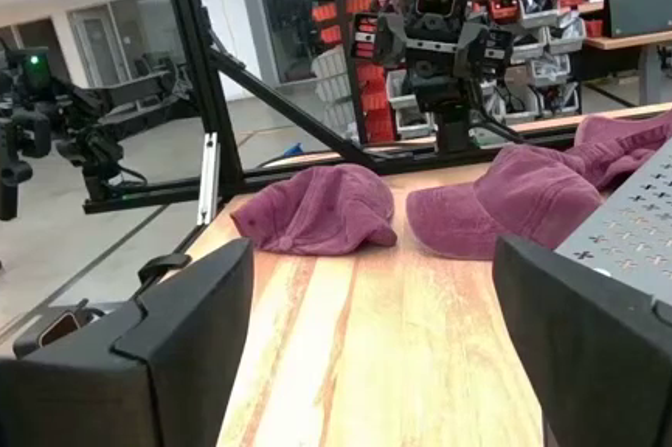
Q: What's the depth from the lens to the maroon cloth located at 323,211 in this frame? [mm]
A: 600 millimetres.
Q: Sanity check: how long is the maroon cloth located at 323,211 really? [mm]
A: 192 millimetres.
